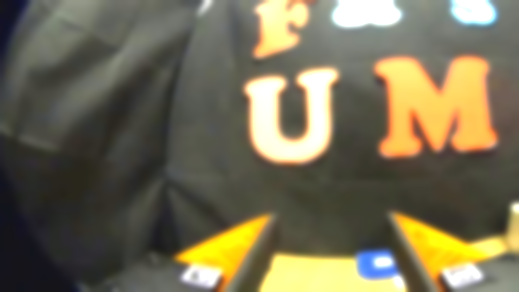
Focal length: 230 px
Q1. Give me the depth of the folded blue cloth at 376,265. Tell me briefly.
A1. The depth is 50.5 cm.

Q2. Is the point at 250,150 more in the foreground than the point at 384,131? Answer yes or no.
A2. No

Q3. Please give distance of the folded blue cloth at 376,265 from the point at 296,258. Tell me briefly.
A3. Around 27.5 cm, point to point.

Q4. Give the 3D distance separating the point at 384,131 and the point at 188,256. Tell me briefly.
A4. About 59.3 cm apart.

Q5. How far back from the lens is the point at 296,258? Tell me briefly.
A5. Depth: 68.8 cm.

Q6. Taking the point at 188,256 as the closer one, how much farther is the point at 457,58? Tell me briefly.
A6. Around 30.2 cm deeper.

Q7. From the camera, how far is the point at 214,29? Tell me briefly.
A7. That's 85.2 cm.

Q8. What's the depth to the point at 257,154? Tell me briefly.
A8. It's about 71.7 cm away.

